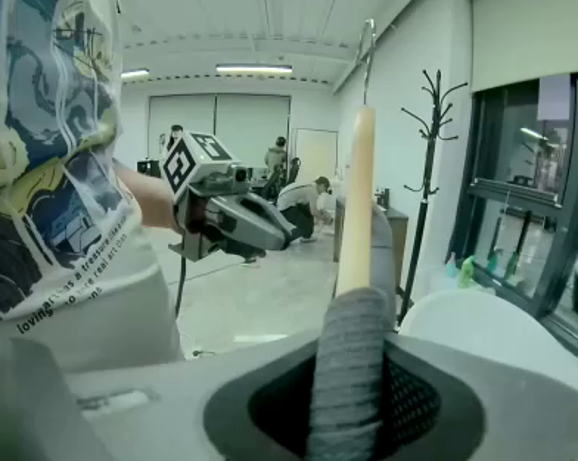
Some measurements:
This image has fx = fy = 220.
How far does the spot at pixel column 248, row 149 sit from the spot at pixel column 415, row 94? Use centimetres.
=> about 396.5cm
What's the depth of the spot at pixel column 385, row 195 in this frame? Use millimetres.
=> about 1960mm
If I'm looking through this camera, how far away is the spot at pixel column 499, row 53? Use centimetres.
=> about 67.5cm
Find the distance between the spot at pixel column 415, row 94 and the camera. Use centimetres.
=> about 145.1cm
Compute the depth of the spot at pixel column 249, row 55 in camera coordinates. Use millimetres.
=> about 3164mm
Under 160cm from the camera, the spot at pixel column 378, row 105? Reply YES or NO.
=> NO
